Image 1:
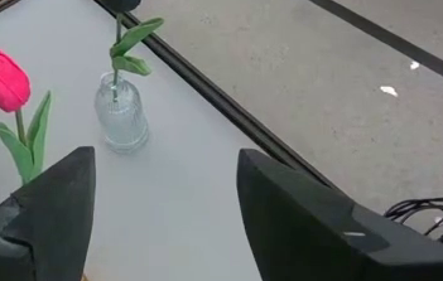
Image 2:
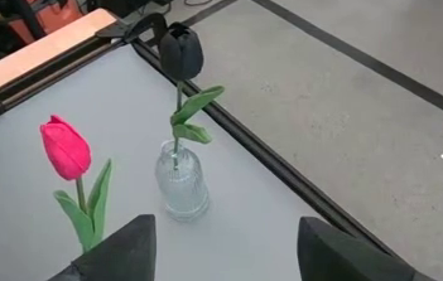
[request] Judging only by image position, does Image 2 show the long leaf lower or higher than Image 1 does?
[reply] Lower.
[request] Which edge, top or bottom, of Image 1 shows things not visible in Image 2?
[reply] Bottom.
